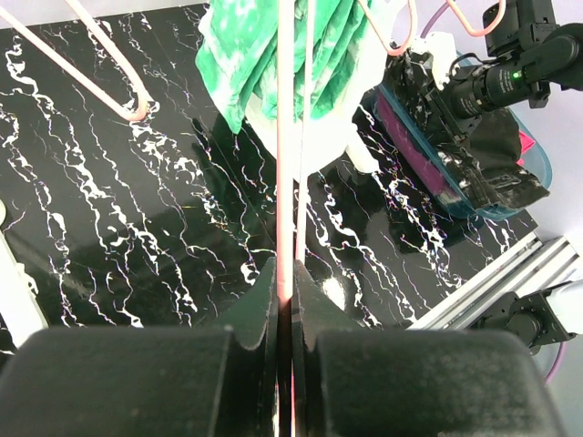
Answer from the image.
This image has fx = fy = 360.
point (128, 23) distance from lens (centimeters): 61.7
closest to lens, point (512, 284) or point (189, 317): point (189, 317)
point (84, 37) or point (3, 307) farther away: point (84, 37)
depth of point (532, 127) (centimeters): 66.6
distance from camera to point (407, 137) (centimeters): 60.9
point-to-point distance point (128, 23)–point (189, 317) (centimeters): 52.2
